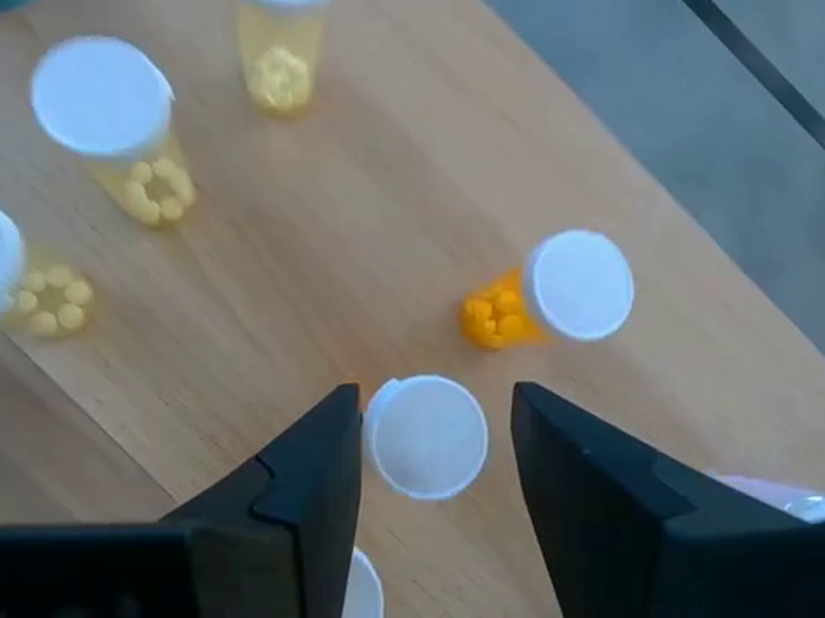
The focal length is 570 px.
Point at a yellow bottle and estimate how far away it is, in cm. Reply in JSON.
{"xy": [274, 82], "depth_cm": 18.0}
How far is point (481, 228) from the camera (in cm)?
19.6
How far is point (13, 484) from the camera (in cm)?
28.4
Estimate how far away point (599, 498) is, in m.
0.071
